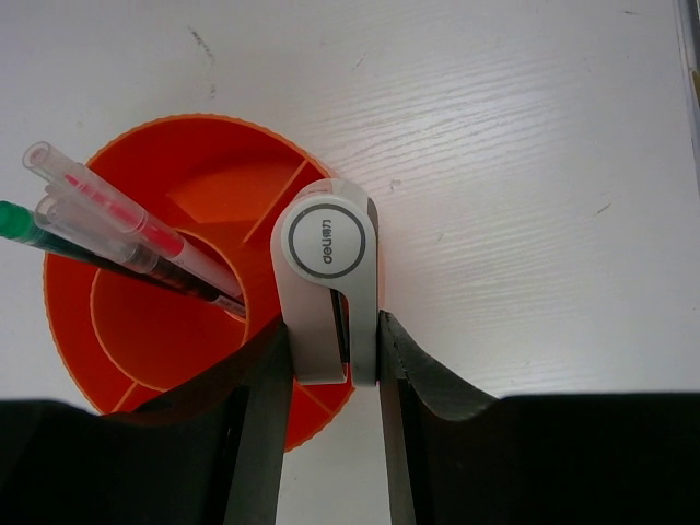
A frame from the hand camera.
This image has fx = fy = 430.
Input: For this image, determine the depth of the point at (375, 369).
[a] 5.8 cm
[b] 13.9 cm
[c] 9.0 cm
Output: [b]
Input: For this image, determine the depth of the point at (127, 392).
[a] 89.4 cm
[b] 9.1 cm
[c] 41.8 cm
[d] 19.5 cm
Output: [d]
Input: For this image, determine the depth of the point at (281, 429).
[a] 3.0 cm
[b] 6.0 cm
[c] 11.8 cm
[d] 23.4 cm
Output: [c]
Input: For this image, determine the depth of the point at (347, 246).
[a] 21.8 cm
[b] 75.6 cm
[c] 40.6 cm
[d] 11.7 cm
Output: [d]
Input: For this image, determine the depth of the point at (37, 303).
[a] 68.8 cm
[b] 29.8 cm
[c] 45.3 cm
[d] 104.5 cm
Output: [b]
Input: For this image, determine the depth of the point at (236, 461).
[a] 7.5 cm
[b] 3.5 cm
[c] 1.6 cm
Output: [a]
